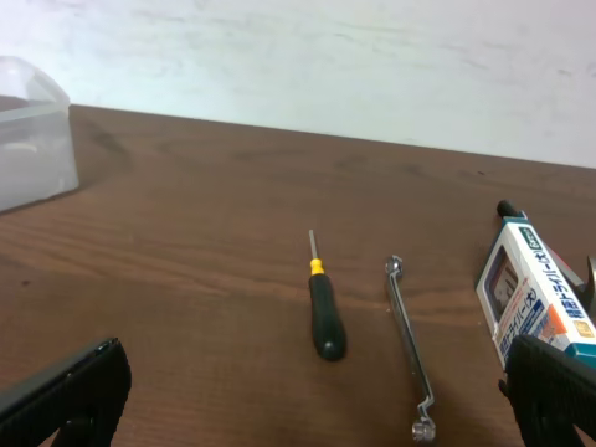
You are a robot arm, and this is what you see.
Q: In the direction the gripper is pointing, how far off is the black-handled screwdriver?
Options: 39 centimeters | 16 centimeters | 25 centimeters
A: 16 centimeters
Q: In the direction the gripper is pointing, how far off is the box @ (532, 306)?
Options: 15 centimeters | 9 centimeters
A: 15 centimeters
Q: In the direction the gripper is pointing, how far off is the thin metal wrench @ (425, 427)?
Options: 4 centimeters | 10 centimeters | 2 centimeters | 6 centimeters
A: 10 centimeters
Q: hmm, the black-handled screwdriver... left of my hand or right?
Options: right | left
A: right
